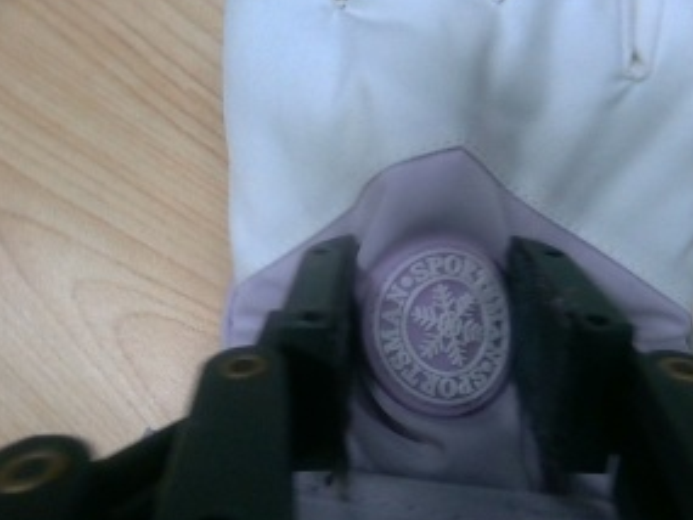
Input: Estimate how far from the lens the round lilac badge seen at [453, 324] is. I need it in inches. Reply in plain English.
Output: Its depth is about 3.5 inches.
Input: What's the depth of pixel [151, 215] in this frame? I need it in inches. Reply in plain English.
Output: Looks like 5.3 inches.
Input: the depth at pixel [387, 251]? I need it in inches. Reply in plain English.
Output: It's 3.6 inches away.
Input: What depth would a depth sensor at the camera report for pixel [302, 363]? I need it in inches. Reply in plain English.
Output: Looks like 2.8 inches.
